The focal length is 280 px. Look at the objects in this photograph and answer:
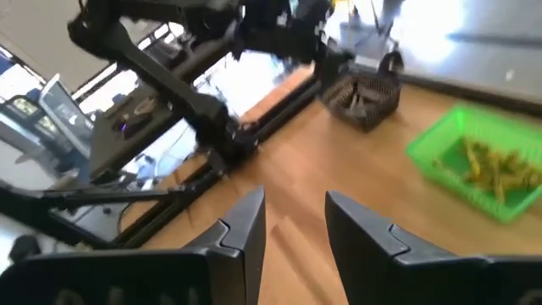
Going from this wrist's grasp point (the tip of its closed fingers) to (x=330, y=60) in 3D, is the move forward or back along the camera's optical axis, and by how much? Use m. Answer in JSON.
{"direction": "forward", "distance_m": 0.284}

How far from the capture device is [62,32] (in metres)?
2.39

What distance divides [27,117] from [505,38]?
3873mm

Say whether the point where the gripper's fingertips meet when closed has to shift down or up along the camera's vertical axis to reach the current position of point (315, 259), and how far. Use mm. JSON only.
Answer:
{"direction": "down", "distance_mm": 143}

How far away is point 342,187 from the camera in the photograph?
0.48m

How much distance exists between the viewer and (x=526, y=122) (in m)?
0.40

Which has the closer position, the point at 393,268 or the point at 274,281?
the point at 393,268

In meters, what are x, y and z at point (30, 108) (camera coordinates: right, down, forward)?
(-2.290, -0.412, 2.528)

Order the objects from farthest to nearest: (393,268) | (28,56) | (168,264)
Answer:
(28,56) → (393,268) → (168,264)

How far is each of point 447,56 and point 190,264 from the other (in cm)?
227.2

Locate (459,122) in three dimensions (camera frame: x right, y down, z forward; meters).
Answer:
(0.276, -0.046, 0.410)

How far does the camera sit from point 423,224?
375 millimetres

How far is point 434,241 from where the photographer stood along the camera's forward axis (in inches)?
13.97

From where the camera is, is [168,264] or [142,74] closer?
[168,264]

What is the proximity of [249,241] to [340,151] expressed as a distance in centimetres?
49.1

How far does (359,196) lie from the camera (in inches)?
17.76

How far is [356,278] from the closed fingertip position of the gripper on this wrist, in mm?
38

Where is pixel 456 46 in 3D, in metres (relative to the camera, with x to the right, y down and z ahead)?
(1.246, -0.738, 1.876)

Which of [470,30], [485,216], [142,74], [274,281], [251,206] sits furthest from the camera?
[470,30]

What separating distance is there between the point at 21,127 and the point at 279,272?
10.326 feet

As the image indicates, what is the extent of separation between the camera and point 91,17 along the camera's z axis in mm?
437

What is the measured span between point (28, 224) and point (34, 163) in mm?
2462

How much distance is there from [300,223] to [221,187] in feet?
0.80

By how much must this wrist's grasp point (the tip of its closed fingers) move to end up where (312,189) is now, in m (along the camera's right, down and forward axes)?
(0.056, 0.049, 0.401)

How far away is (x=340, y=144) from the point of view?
1.812 ft

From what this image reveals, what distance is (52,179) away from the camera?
2.40m
